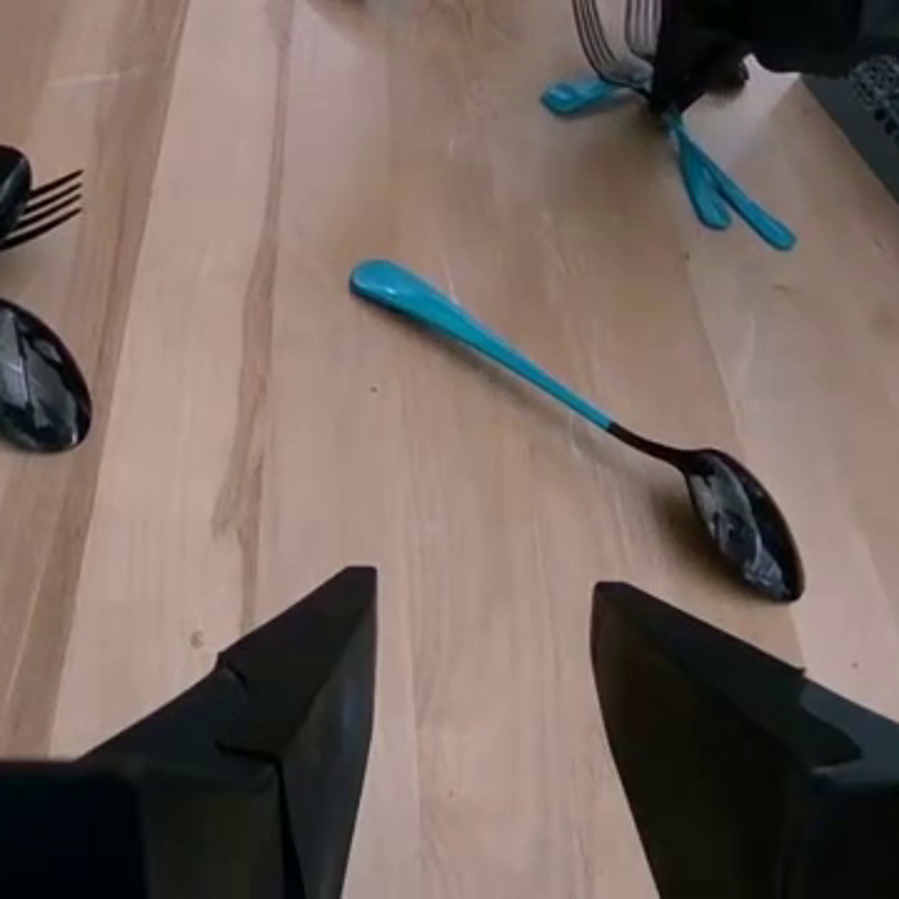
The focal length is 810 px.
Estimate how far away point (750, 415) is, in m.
0.33
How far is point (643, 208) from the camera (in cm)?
38.4
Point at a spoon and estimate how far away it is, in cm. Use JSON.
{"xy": [745, 525], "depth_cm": 28.2}
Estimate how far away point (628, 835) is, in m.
0.23
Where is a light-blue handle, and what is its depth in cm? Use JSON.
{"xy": [385, 283], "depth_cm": 29.7}
